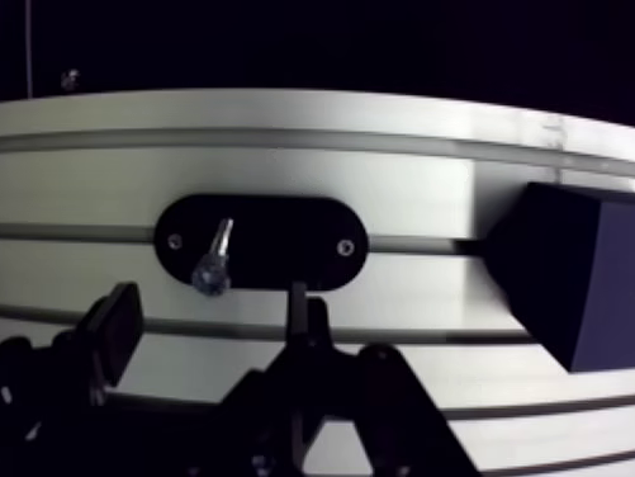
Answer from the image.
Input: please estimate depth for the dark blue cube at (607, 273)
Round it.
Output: Approx. 17 centimetres
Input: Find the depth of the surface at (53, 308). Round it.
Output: Approx. 25 centimetres
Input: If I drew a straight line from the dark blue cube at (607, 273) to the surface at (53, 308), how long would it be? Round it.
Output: Approx. 28 centimetres
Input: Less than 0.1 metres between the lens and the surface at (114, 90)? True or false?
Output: False
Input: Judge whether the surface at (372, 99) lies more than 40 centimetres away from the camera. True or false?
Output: False
